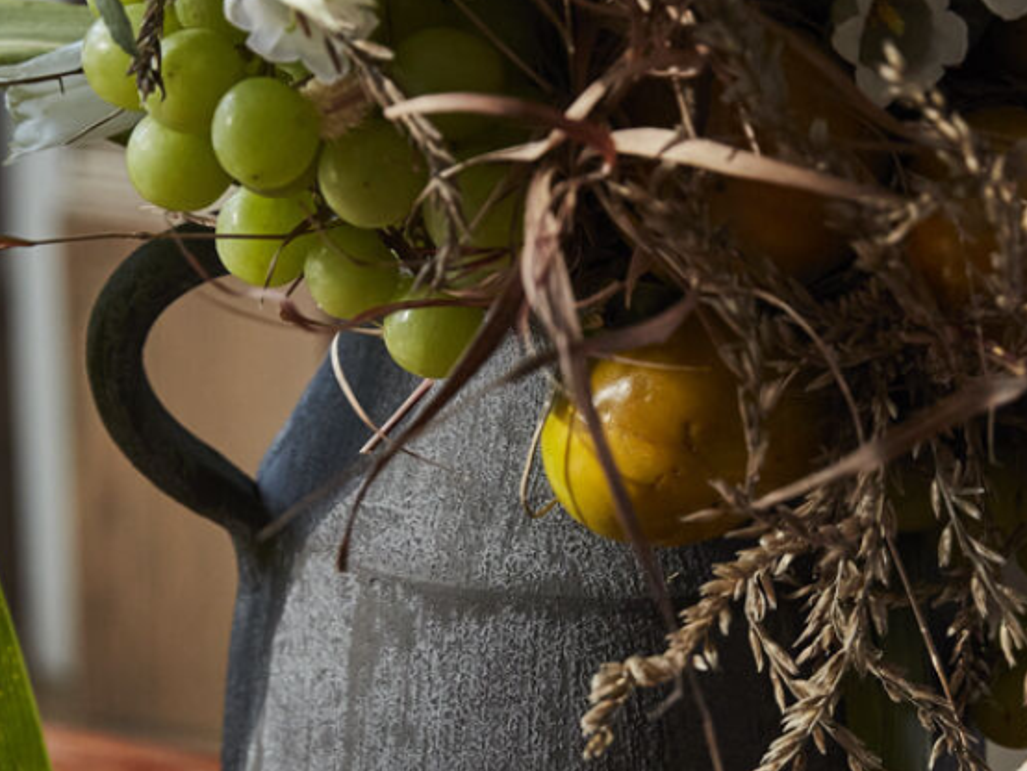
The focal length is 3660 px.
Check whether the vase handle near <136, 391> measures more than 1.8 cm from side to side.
yes
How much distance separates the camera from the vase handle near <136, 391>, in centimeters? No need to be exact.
78 cm
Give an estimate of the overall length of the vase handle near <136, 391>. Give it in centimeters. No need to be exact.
7 cm
